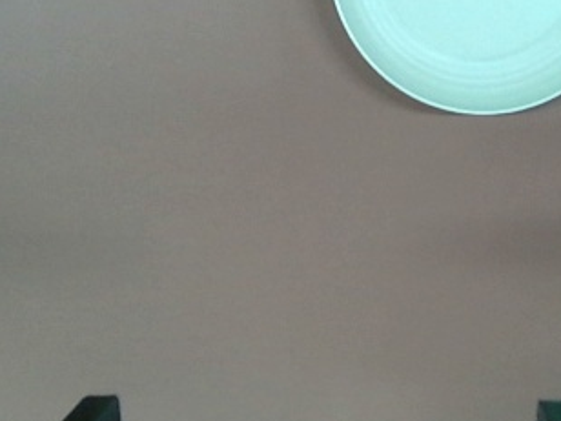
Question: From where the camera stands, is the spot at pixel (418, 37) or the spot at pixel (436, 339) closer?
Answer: spot at pixel (418, 37)

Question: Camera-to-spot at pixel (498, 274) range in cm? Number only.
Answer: 55.5

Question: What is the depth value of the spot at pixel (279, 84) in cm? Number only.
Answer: 53.4

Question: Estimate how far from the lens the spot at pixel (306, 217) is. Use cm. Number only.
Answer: 56.3

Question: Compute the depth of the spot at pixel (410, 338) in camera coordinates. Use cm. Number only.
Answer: 58.3

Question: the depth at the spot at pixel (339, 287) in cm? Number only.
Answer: 57.8

